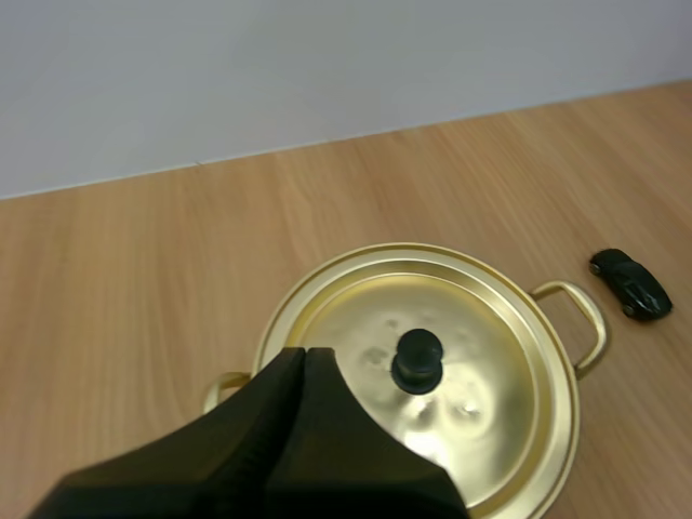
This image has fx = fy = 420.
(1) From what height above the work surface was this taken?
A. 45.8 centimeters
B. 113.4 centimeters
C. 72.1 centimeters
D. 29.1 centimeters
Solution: D
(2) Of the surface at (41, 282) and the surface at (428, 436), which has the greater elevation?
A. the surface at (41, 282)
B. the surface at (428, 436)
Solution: B
